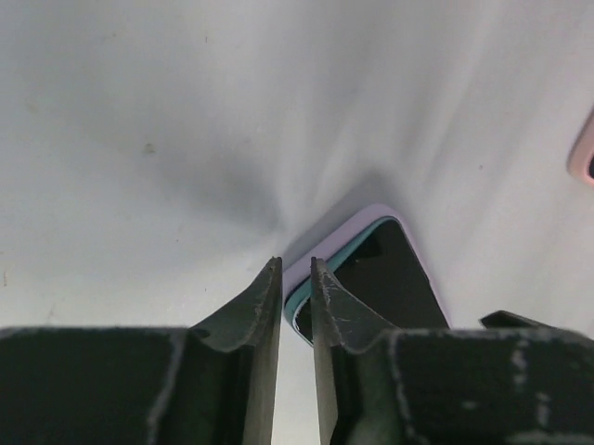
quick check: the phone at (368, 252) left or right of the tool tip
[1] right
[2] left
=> 1
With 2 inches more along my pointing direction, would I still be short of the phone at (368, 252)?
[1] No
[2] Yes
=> 1
